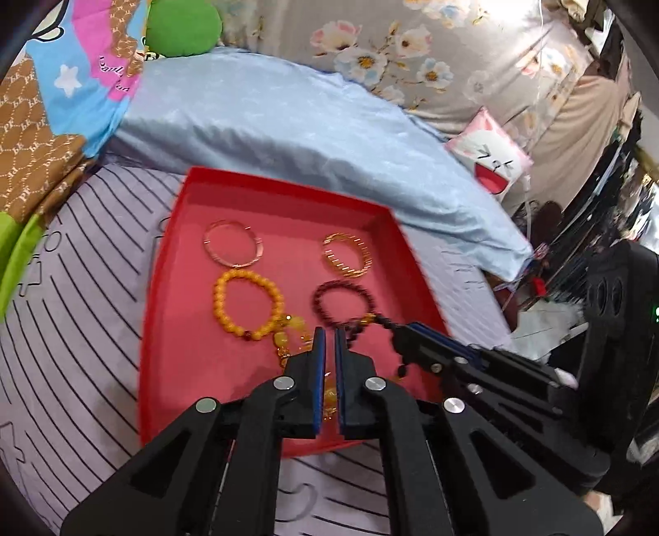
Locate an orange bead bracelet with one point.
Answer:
(247, 305)

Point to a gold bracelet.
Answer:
(346,256)

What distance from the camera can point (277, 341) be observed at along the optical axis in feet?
0.628

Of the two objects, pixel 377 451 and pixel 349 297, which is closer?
pixel 377 451

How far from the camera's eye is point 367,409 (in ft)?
0.226

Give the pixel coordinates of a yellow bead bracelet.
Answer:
(283,341)

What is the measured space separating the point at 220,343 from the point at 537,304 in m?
3.869

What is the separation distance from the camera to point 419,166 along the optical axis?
1.861ft

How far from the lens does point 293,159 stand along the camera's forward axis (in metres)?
0.362

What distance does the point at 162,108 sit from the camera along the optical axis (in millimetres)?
267

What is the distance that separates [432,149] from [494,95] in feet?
1.945

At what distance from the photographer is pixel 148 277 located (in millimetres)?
174

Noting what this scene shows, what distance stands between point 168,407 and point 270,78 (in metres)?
0.783

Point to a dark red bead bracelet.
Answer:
[344, 301]

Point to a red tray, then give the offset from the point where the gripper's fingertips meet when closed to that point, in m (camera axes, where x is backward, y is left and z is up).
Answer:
(165,330), offset (-0.025, 0.122, -0.012)

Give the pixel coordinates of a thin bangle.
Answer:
[233, 244]

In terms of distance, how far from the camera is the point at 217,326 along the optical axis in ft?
0.586

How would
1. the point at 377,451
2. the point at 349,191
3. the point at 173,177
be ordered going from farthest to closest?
the point at 349,191, the point at 173,177, the point at 377,451

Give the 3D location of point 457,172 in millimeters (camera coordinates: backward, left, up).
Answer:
(-789, -464, 343)

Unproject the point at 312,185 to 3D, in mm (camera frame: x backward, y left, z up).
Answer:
(-402, 28, 136)

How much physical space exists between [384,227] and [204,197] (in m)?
0.215

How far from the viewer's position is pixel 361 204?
295 millimetres

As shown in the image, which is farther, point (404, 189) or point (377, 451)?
point (404, 189)
